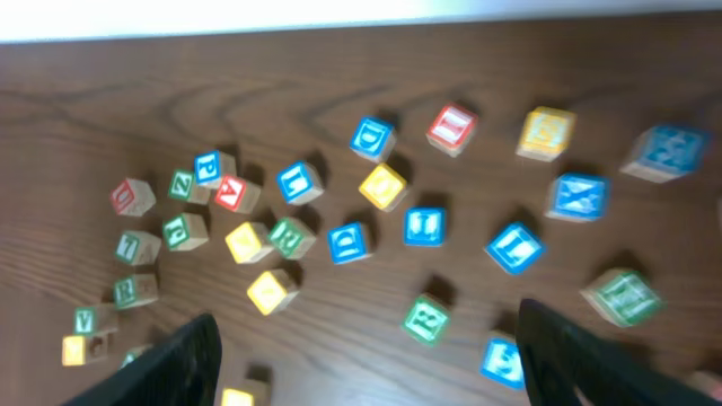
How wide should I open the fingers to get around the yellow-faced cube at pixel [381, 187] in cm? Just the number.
3.5

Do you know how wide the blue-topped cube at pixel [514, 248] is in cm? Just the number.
3.5

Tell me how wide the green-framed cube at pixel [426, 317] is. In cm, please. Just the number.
3.0

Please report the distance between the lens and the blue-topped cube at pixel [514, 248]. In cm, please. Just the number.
28.3

